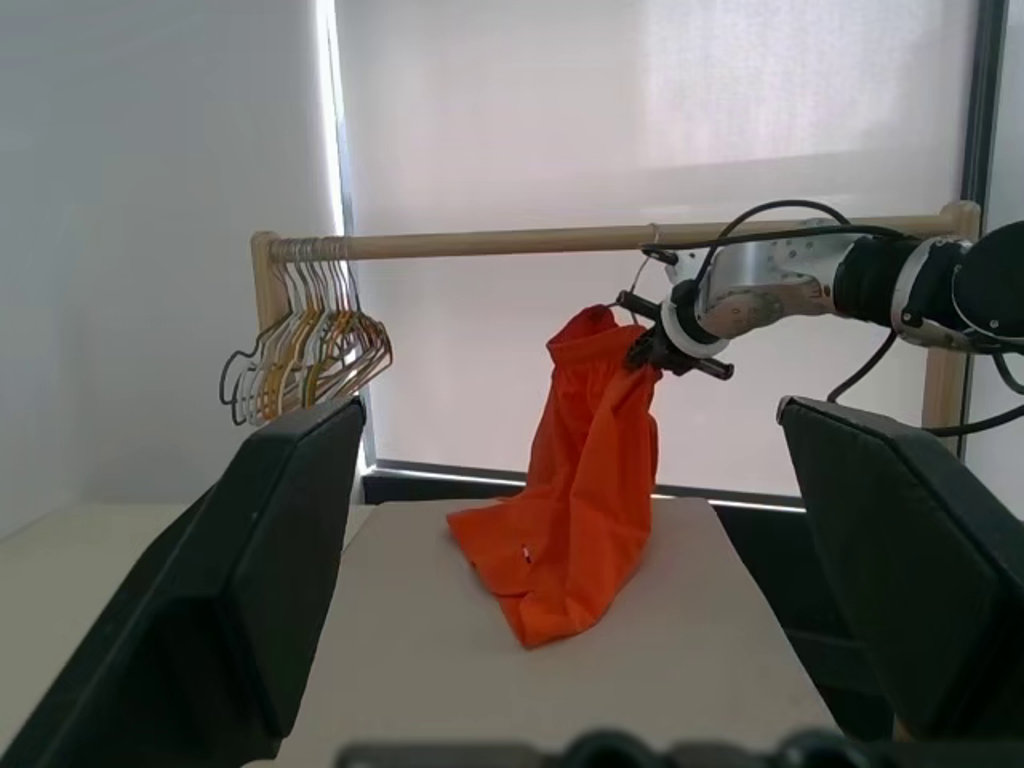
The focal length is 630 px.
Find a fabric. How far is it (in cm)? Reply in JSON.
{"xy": [556, 551], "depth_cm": 59.3}
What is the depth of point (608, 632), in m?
0.492
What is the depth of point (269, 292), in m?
0.779
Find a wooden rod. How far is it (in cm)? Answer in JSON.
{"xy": [584, 239], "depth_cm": 67.9}
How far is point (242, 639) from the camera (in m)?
0.064
